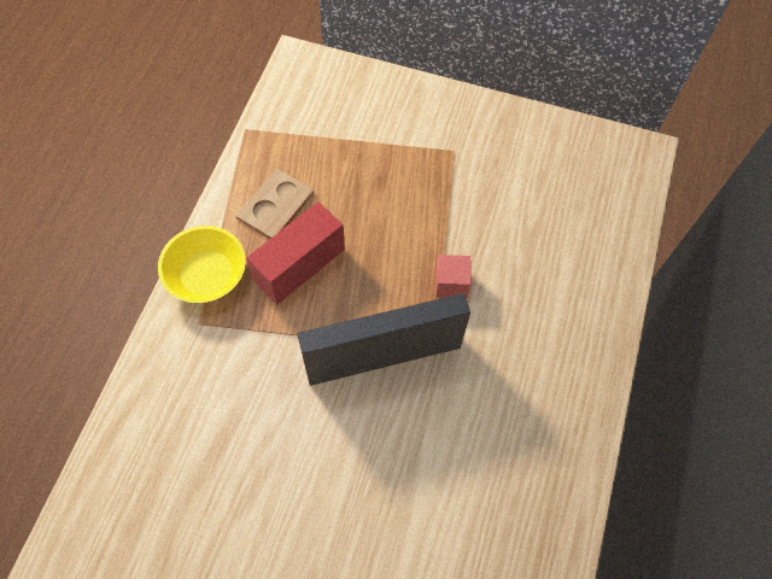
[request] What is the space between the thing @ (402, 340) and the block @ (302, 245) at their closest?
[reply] Approximately 8.5cm.
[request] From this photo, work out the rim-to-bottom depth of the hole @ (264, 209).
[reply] Approximately 0.6cm.
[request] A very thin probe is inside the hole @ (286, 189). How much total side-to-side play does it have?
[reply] Approximately 2.6cm.
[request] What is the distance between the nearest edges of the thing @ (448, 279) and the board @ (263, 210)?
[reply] Approximately 18.7cm.
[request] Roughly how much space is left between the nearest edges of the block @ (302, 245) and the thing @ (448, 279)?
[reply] Approximately 11.5cm.
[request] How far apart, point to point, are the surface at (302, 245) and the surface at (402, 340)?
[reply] Approximately 16.5cm.
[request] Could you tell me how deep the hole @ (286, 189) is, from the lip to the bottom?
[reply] Approximately 0.5cm.
